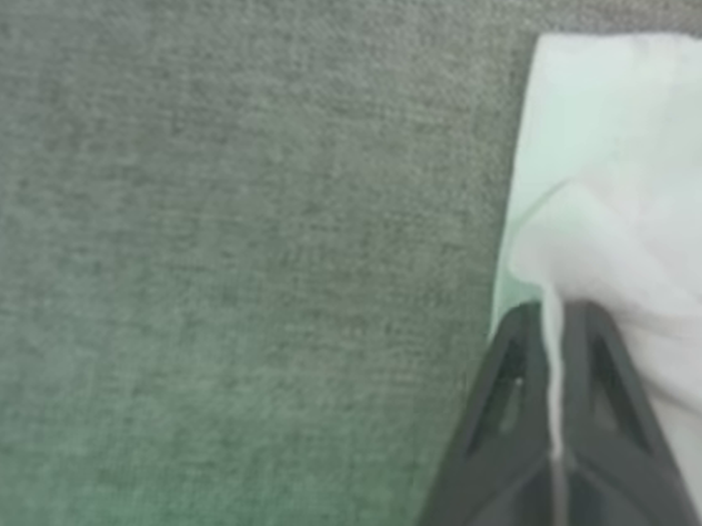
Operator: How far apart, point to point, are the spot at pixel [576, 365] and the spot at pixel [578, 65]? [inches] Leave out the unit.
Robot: 1.4
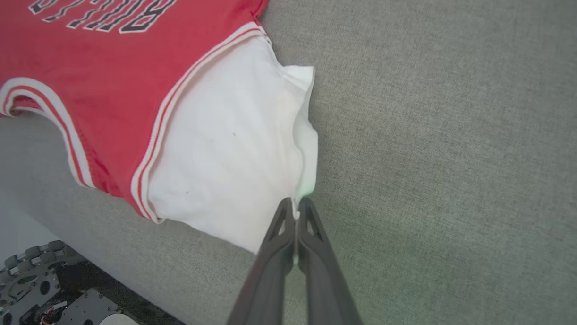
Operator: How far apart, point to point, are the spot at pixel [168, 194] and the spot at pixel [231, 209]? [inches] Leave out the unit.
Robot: 1.7
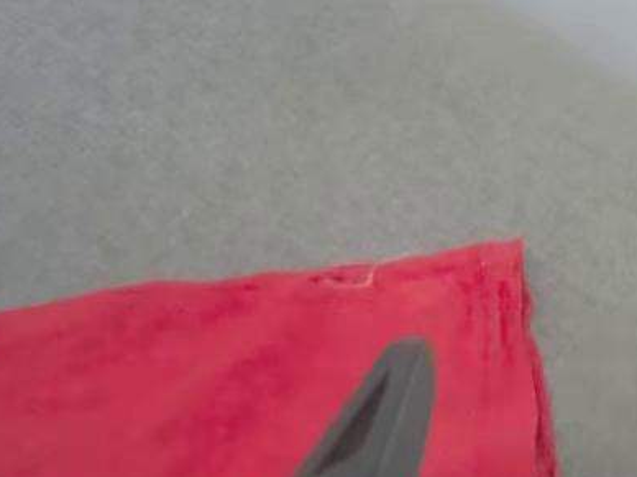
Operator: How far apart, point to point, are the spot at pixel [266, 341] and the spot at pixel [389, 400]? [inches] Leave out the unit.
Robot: 8.3
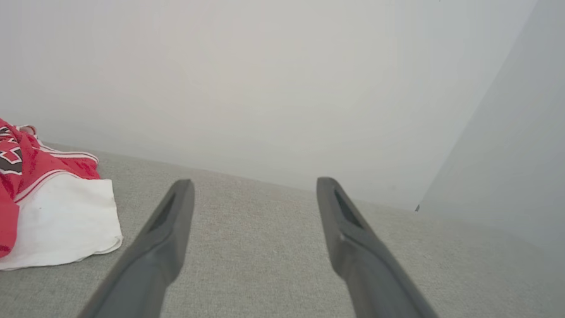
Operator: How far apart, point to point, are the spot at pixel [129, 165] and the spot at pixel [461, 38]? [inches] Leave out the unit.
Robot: 25.5
